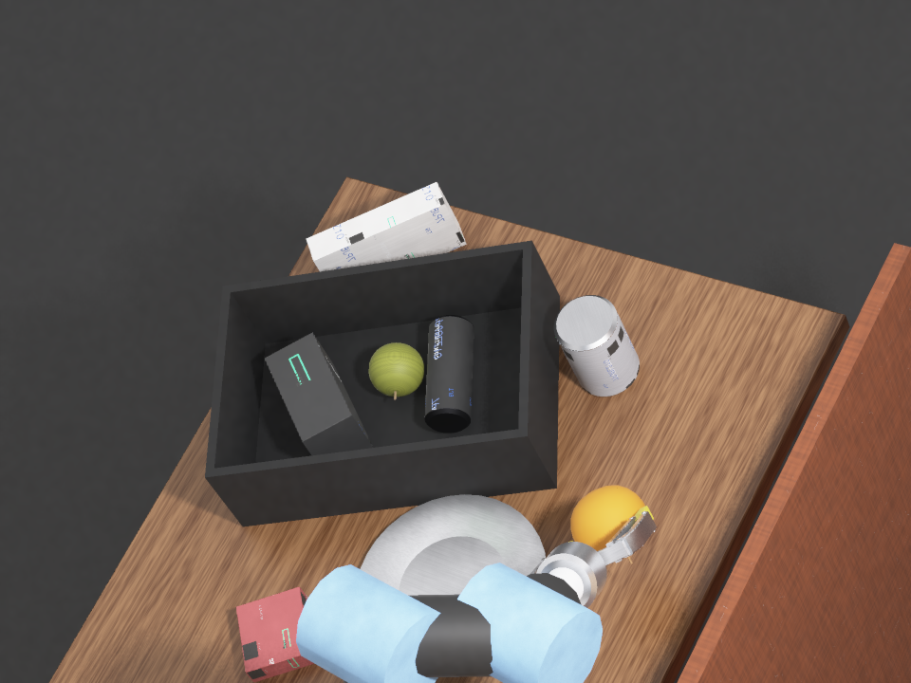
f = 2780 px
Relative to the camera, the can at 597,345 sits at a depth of 3.09 metres.
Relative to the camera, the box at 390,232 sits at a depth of 3.30 metres.
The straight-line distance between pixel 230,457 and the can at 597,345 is 0.45 metres.
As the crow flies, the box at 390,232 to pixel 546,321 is 0.24 metres.
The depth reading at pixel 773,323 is 3.17 metres.
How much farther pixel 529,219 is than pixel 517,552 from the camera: 1.07 metres.
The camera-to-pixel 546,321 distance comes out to 3.19 metres.
